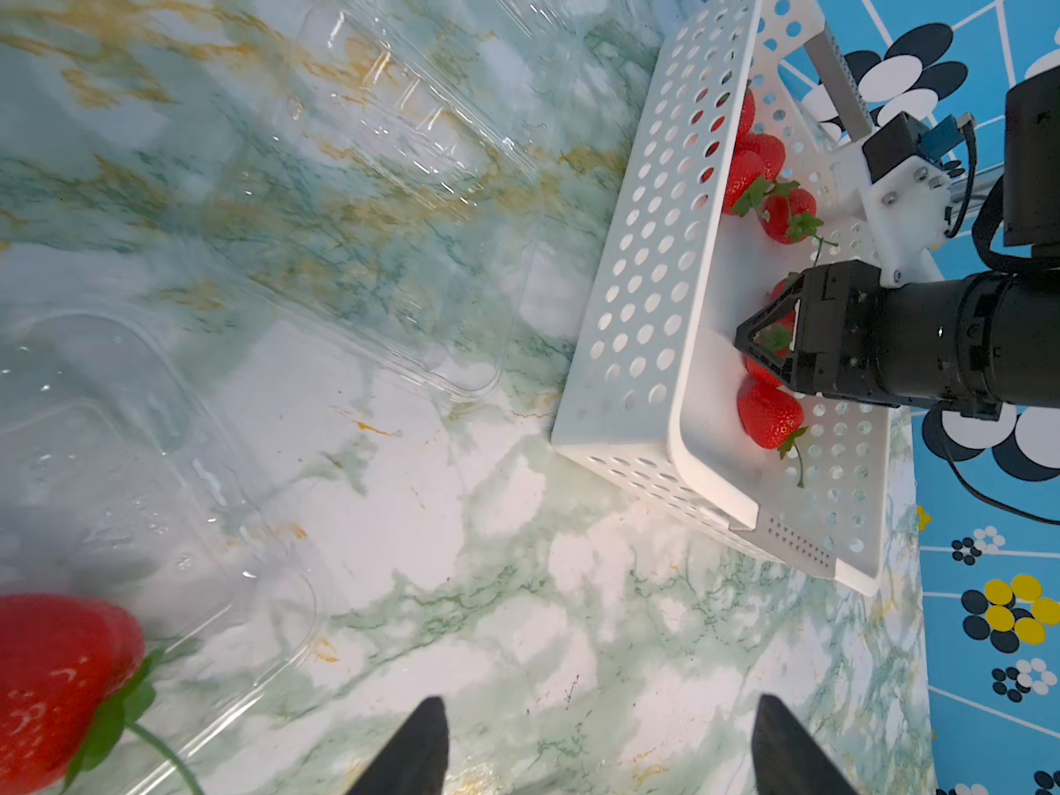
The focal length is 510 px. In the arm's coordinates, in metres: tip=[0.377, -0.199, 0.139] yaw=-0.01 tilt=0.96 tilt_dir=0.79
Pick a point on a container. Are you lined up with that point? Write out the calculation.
Container: pixel (385, 161)
Where the gripper would land if it went straight down: (347, 628)
Error right in the image ≈ 0.000 m
Error up in the image ≈ 0.165 m
Image right, in the arm's axes = (cos(yaw), sin(yaw)) = (cos(-0.01), sin(-0.01)) = (1.000, -0.010)
Image up, in the arm's axes = (-sin(yaw), cos(yaw)) = (0.010, 1.000)
Move = error right · image right + error up · image up = 0.000 · (1.000, -0.010) + 0.165 · (0.010, 1.000) = (0.002, 0.165) m
Goal = tip + move = (0.377, -0.199) + (0.002, 0.165) = (0.379, -0.034) m
Distance to move = √(0.002² + 0.165²) = 0.165 m
Lined up (within 0.02 m)? 0.165 ≥ 0.02, so no
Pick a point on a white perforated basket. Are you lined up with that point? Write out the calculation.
White perforated basket: pixel (691, 270)
Where the gripper would land if it went straight down: (347, 628)
Error right in the image ≈ 0.096 m
Error up in the image ≈ 0.128 m
Image right, in the arm's axes = (cos(yaw), sin(yaw)) = (cos(-0.01), sin(-0.01)) = (1.000, -0.010)
Image up, in the arm's axes = (-sin(yaw), cos(yaw)) = (0.010, 1.000)
Move = error right · image right + error up · image up = 0.096 · (1.000, -0.010) + 0.128 · (0.010, 1.000) = (0.097, 0.127) m
Goal = tip + move = (0.377, -0.199) + (0.097, 0.127) = (0.474, -0.072) m
Distance to move = √(0.097² + 0.127²) = 0.160 m
Lined up (within 0.02 m)? 0.160 ≥ 0.02, so no
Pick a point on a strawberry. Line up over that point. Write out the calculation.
Strawberry: pixel (11, 688)
Where the gripper would land if it went straight down: (347, 628)
Error right in the image ≈ -0.077 m
Error up in the image ≈ 0.002 m
Image right, in the arm's axes = (cos(yaw), sin(yaw)) = (cos(-0.01), sin(-0.01)) = (1.000, -0.010)
Image up, in the arm's axes = (-sin(yaw), cos(yaw)) = (0.010, 1.000)
Move = error right · image right + error up · image up = -0.077 · (1.000, -0.010) + 0.002 · (0.010, 1.000) = (-0.077, 0.003) m
Goal = tip + move = (0.377, -0.199) + (-0.077, 0.003) = (0.300, -0.196) m
Distance to move = √((-0.077)² + 0.003²) = 0.077 m
Lined up to begin with (within 0.02 m)? 0.077 ≥ 0.02, so no
